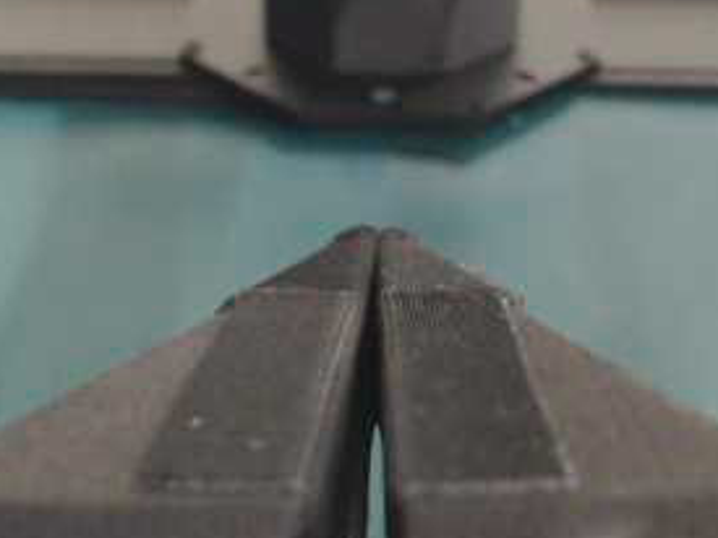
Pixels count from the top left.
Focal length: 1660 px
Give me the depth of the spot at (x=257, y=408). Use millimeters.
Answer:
Looks like 103 mm.
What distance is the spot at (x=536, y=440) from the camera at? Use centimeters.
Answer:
It's 9.5 cm away.
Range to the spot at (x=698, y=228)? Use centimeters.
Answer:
69.4 cm, roughly.
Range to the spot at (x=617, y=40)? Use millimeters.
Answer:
Close to 849 mm.
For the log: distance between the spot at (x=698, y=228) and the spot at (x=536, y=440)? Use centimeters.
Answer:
roughly 61.4 cm
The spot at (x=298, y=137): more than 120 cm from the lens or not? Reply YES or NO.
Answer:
NO
